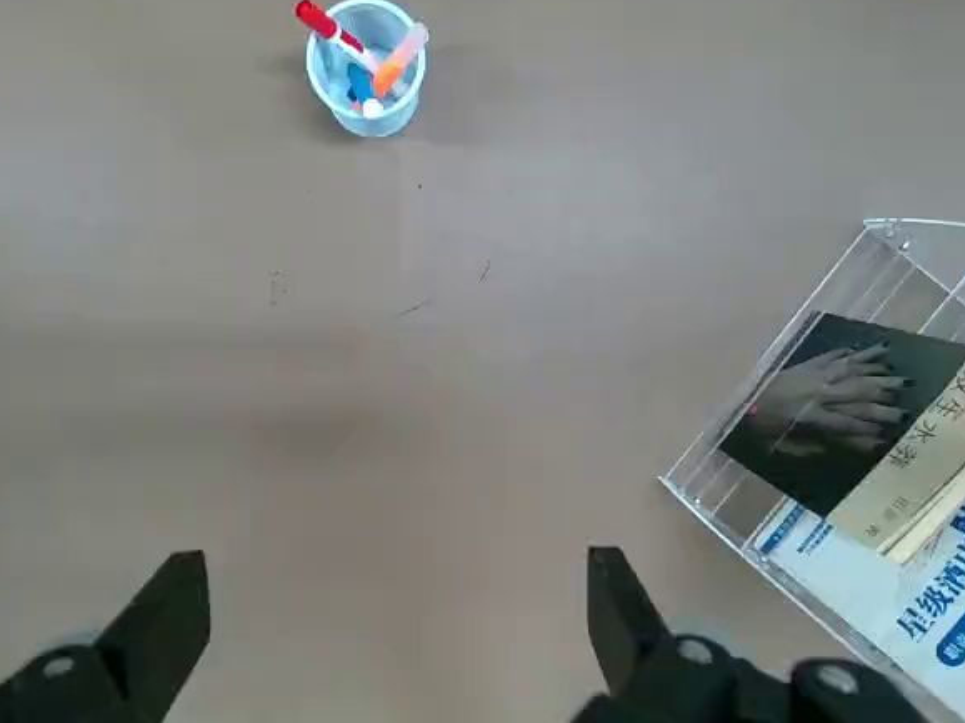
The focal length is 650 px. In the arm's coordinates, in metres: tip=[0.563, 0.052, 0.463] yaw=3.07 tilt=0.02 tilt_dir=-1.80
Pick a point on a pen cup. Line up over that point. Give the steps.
Pen cup: pixel (364, 62)
Where the gripper would land: (429, 339)
Gap right in the image ~ -0.050 m
Gap up in the image ~ 0.230 m
Image right, in the arm's axes = (cos(yaw), sin(yaw)) = (cos(3.07), sin(3.07)) = (-0.997, 0.072)
Image up, in the arm's axes = (-sin(yaw), cos(yaw)) = (-0.072, -0.997)
Move = gap right * image right + gap up * image up = -0.050 * (-0.997, 0.072) + 0.230 * (-0.072, -0.997) = (0.033, -0.233) m
Target = tip + move = (0.563, 0.052) + (0.033, -0.233) = (0.596, -0.181) m
Distance to move = sqrt(0.033**2 + (-0.233)**2) = 0.235 m
Lined up already (within 0.02 m)? 0.235 >= 0.02, so no
